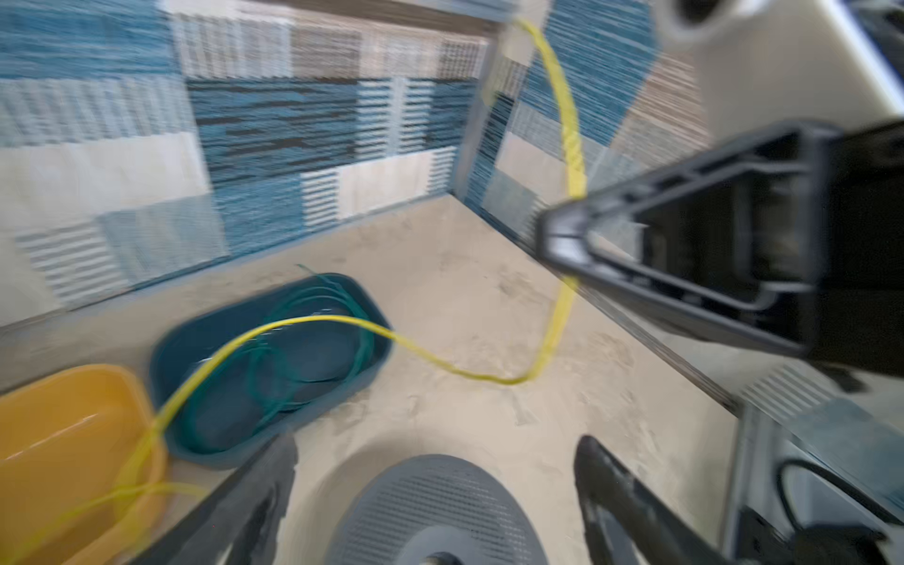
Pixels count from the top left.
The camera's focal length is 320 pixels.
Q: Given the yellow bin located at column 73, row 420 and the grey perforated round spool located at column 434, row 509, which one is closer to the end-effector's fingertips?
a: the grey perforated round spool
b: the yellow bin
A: a
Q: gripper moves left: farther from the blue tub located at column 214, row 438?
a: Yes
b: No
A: b
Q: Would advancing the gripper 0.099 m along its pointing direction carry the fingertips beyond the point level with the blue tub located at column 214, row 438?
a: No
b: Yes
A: a
